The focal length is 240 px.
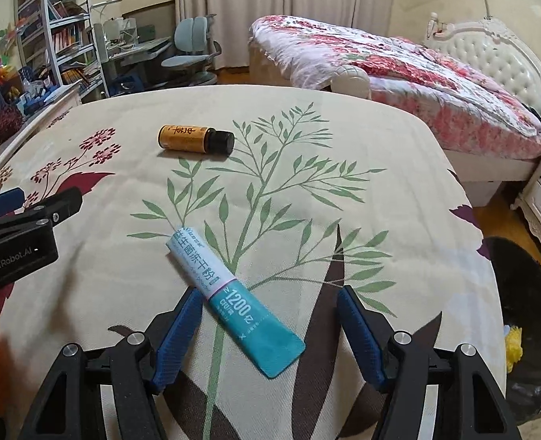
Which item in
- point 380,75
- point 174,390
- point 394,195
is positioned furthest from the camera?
point 380,75

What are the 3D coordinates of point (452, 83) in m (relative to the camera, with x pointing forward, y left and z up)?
(0.603, -0.666, 0.510)

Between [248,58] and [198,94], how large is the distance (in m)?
2.595

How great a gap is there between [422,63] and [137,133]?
115.8cm

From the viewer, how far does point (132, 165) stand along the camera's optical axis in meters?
0.202

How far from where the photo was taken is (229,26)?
200.0 centimetres

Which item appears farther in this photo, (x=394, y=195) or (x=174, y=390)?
(x=394, y=195)

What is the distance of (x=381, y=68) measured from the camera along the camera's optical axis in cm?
50.8

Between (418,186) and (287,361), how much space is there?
185 mm

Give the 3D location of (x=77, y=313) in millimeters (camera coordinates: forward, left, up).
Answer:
(107, 120, -57)

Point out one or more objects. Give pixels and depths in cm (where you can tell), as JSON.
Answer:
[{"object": "black trash bin", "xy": [525, 329]}, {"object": "black cap", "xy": [221, 142], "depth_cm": 19.6}, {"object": "floral bedspread", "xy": [309, 140], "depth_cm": 22.7}]

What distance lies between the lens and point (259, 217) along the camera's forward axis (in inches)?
6.32

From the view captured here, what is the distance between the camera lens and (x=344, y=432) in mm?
77

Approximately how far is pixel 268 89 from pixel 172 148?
0.196 m

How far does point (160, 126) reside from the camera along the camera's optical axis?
0.254 metres

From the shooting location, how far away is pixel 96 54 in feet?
3.848

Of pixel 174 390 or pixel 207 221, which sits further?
pixel 207 221

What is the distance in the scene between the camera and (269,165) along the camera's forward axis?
198 mm
